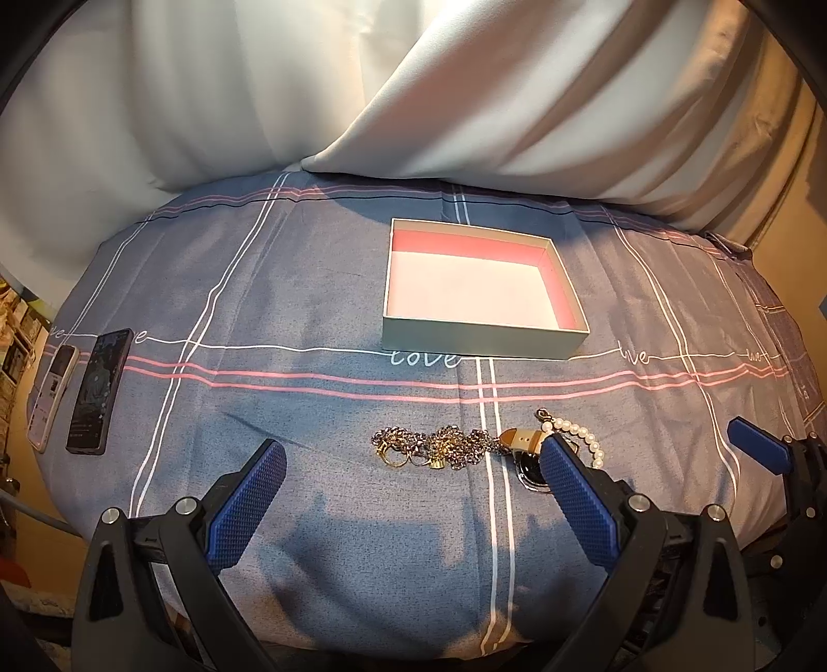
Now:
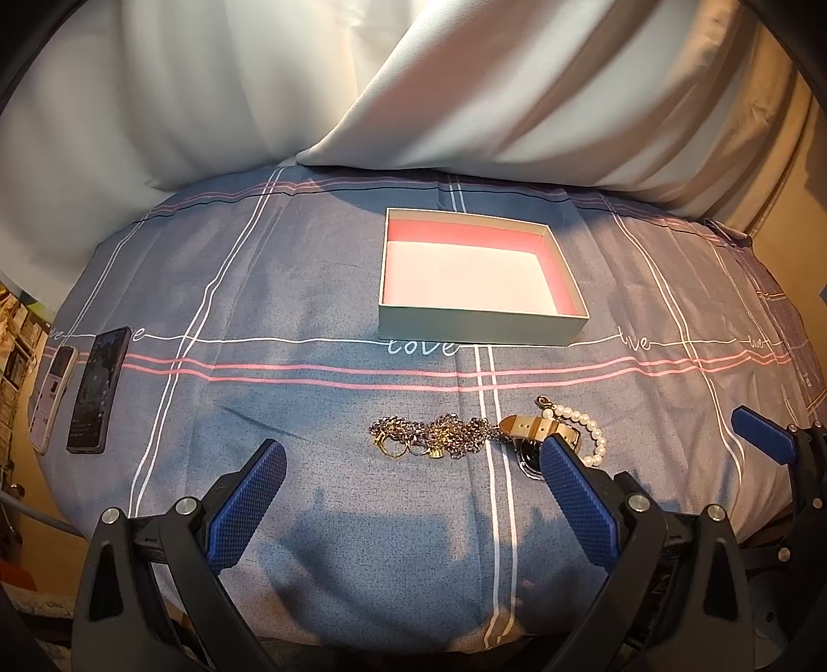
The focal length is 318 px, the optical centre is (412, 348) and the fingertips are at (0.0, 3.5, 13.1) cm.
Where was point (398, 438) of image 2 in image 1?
[399, 448]
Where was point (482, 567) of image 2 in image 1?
[480, 576]
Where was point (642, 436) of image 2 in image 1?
[640, 449]
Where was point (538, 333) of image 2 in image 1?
[539, 347]
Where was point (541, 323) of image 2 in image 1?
[542, 337]
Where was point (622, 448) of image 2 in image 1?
[620, 461]
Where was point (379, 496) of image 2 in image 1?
[381, 505]
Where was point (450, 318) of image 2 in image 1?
[453, 331]
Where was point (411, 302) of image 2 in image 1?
[414, 314]
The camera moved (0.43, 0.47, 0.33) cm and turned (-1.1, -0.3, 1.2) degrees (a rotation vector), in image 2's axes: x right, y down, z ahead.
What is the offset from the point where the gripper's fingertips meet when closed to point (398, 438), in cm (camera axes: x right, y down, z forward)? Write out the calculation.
Same point in image 1: (399, 448)
Lens distortion: small
With the camera's turn undone = (399, 448) rotated by (1.1, 0.3, -1.2) degrees = (403, 442)
Shift in x = 403 − 398 = 5 px, too small to triangulate
Estimated depth ≈ 24.5 cm
Right of the camera ≈ -1.1 cm
Down from the camera ≈ 7.1 cm
Offset = (right, down, depth) − fingertips = (-1.1, 7.1, 24.5) − (0.0, 3.5, 13.1) = (-1.1, 3.6, 11.4) cm
Between the fingers? no
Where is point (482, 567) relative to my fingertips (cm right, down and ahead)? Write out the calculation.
Same point in image 1: (480, 576)
Lens distortion: too large to triangulate
Estimated depth ≈ 18.4 cm
Right of the camera ≈ 5.0 cm
Down from the camera ≈ 15.7 cm
Offset = (right, down, depth) − fingertips = (5.0, 15.7, 18.4) − (0.0, 3.5, 13.1) = (5.0, 12.2, 5.3) cm
Between the fingers? no
